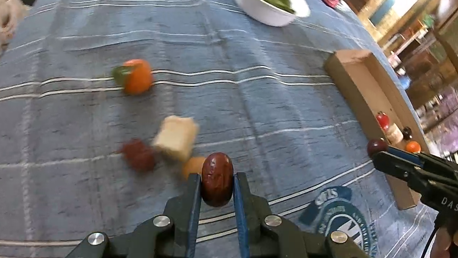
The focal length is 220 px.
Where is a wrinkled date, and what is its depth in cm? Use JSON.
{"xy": [218, 165], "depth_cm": 11.7}
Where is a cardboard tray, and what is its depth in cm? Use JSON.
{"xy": [359, 76], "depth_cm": 38.0}
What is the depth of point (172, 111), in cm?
21.2
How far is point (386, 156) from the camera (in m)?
0.157
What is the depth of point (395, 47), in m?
1.671
